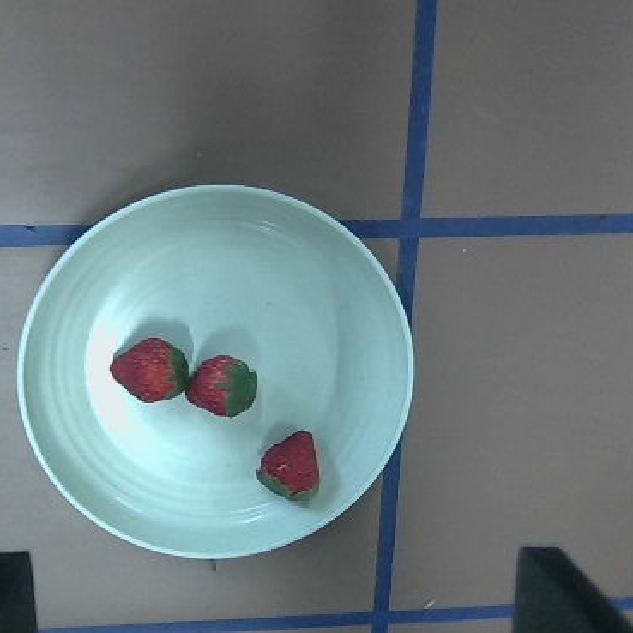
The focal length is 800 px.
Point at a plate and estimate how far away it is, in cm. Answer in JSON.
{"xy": [249, 275], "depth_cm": 40.1}
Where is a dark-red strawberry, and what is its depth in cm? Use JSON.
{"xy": [151, 369], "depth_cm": 38.3}
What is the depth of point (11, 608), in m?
0.126
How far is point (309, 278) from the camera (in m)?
0.401
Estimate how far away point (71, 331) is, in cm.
39.5
